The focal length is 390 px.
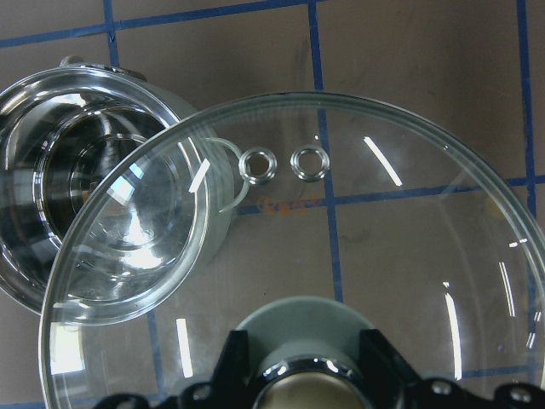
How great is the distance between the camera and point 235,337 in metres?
0.145

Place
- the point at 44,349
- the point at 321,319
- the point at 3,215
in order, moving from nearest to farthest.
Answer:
the point at 321,319 < the point at 44,349 < the point at 3,215

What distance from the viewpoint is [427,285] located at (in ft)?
1.396

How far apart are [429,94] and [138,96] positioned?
1.061 feet

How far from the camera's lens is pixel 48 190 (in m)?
0.444

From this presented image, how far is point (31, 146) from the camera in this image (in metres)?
0.413

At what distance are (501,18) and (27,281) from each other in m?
0.579

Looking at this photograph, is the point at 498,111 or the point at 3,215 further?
the point at 498,111

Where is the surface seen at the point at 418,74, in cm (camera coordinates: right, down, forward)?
(16.4, -14.9, 45.9)

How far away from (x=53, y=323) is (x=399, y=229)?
0.342 meters

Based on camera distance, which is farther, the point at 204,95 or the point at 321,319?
the point at 204,95

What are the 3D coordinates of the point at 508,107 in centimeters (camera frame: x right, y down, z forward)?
(27.0, -11.0, 45.8)

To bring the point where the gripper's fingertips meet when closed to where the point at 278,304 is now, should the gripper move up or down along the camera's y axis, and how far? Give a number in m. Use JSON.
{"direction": "up", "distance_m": 0.021}

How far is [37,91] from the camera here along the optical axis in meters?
0.359

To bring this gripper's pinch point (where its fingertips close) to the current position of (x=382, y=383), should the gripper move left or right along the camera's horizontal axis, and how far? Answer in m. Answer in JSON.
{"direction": "right", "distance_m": 0.025}

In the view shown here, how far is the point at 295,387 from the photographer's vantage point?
0.399 ft

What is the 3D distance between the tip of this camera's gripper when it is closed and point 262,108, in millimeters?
109

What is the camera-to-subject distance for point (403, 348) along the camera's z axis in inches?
16.41

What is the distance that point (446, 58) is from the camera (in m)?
0.455

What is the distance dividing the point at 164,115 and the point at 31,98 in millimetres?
129

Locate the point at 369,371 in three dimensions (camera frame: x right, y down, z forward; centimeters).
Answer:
(3.3, 6.2, 14.3)

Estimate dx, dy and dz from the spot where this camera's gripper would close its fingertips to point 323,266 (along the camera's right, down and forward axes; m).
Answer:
(0.043, 0.017, 0.309)

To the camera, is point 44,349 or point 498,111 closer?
point 44,349

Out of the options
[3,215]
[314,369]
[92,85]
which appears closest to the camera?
[314,369]

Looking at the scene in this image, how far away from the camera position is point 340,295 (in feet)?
1.535

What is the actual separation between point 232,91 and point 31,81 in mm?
207

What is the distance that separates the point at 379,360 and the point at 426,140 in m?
0.102
